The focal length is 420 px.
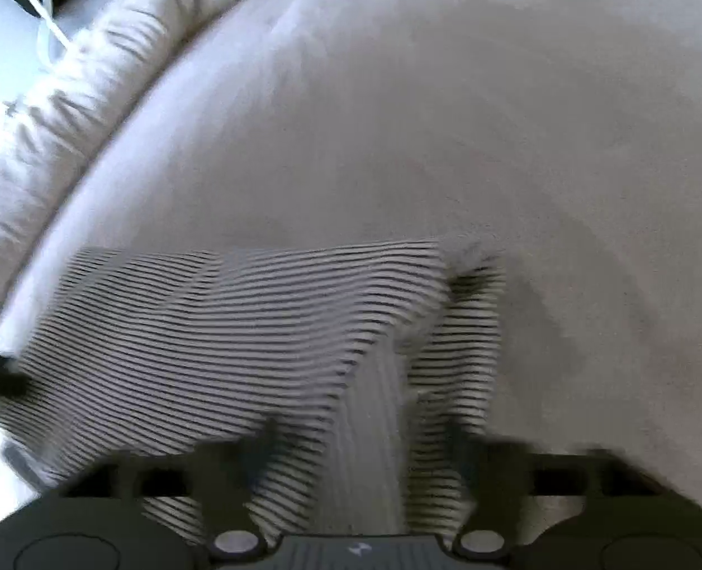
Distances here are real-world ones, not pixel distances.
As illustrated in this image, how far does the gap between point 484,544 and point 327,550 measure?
0.080ft

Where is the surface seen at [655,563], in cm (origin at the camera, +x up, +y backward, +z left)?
(-4.0, -3.9, -4.5)

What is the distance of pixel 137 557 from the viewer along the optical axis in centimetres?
4.6

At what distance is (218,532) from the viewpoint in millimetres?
56

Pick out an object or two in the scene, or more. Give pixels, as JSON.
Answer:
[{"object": "striped garment", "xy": [241, 324]}, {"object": "white bedsheet", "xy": [521, 111]}]

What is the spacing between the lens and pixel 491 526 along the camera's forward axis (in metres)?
0.057

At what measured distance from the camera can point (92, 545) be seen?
0.153ft

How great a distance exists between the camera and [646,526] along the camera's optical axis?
0.156 ft

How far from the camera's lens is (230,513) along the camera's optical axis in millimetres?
62

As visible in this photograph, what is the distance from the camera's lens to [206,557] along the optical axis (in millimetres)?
51

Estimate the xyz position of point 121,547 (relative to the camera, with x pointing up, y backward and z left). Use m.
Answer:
(-0.039, -0.048, 0.036)

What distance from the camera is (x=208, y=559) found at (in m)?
0.051
